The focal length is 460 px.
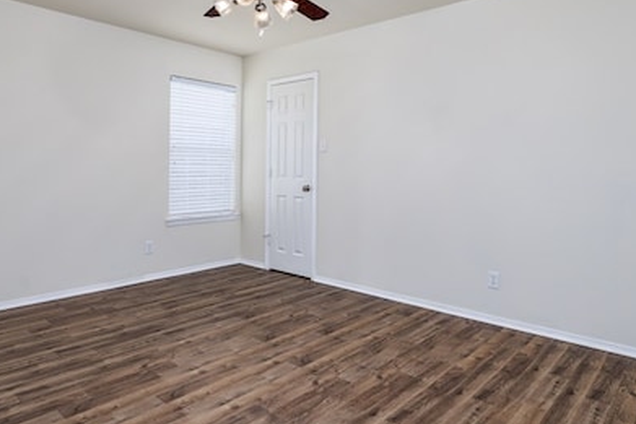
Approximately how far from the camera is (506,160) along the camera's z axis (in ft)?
11.6

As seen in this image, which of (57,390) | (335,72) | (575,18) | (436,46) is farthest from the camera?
(335,72)

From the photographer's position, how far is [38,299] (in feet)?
12.7

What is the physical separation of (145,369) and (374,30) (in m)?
3.36

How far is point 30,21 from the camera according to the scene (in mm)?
3573

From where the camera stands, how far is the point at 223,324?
3.51 m

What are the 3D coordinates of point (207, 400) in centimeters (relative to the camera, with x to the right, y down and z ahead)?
(-58, 96, 243)

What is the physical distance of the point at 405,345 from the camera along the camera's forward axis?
10.6ft

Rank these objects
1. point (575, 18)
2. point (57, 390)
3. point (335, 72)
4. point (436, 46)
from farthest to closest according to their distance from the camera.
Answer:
point (335, 72), point (436, 46), point (575, 18), point (57, 390)

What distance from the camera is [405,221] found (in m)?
4.14

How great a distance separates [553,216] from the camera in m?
3.37

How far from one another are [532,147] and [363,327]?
1.82m

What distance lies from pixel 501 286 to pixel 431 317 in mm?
587

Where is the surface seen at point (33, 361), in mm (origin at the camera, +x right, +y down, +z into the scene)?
(-1736, 901, 2789)

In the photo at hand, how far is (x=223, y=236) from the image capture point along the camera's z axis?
5.39m

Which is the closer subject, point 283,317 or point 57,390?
point 57,390

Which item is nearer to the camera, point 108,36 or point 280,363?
point 280,363

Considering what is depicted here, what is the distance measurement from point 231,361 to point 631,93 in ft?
9.99

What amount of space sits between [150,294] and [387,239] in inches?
87.6

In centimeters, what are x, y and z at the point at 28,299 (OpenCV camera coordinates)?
(-244, 73, 381)

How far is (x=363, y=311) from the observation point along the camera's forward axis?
155 inches

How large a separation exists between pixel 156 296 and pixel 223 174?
1.74 metres
